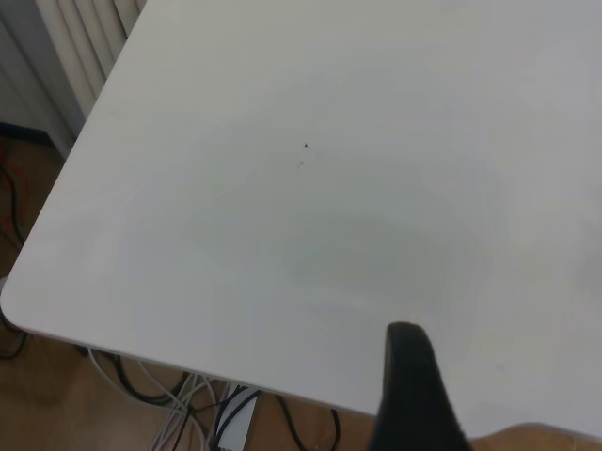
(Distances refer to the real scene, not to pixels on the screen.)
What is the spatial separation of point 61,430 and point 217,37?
1.186m

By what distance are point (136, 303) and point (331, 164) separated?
0.733 ft

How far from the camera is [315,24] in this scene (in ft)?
2.132

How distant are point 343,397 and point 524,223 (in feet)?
0.761

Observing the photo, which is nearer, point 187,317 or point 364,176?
point 187,317

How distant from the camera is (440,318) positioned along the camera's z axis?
491 mm

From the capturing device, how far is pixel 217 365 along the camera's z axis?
0.474m

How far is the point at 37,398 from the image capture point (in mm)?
1485

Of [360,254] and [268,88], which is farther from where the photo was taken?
[268,88]

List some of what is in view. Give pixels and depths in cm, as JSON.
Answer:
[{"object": "table", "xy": [283, 216], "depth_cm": 53.8}]

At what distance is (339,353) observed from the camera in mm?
478

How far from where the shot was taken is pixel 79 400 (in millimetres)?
1482

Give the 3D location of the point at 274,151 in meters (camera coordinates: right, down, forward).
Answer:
(-0.033, -0.080, 0.572)

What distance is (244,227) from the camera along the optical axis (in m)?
0.534

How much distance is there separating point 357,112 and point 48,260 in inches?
12.95

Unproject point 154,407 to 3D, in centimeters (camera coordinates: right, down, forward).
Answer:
(-38.7, 44.5, 147.2)

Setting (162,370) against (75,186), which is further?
(162,370)

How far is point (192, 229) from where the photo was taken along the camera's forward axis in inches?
21.00
